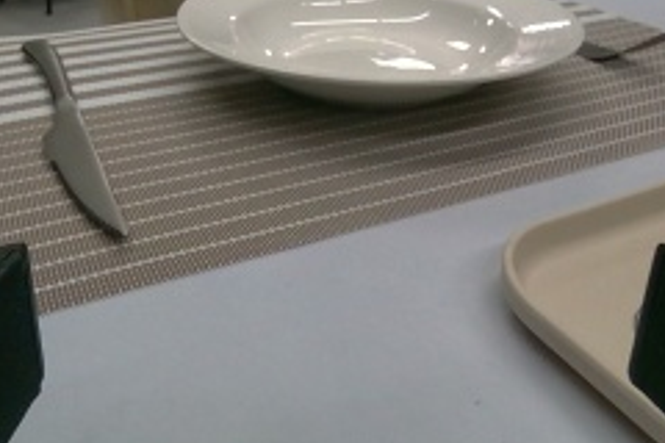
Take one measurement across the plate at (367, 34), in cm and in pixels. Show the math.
True size ≈ 19.6 cm
Edges: (184, 34), (583, 34)
Apparent size = 583 − 184 = 399 px
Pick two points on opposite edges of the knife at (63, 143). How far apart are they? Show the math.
True size ≈ 2.0 cm
Edges: (46, 150), (87, 134)
Apparent size = √((87 − 46)² + (150 − 134)²) = 44 px
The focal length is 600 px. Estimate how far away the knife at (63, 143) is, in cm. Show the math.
Distance = focal length × true size / apparent size = 600 × 2.0 / 44 = 27.3 cm
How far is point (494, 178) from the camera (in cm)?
25.3
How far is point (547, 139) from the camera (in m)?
0.281
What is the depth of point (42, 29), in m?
2.597
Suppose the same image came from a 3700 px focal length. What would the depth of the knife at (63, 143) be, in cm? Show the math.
Distance = focal length × true size / apparent size = 3700 × 2.0 / 44 = 168.2 cm
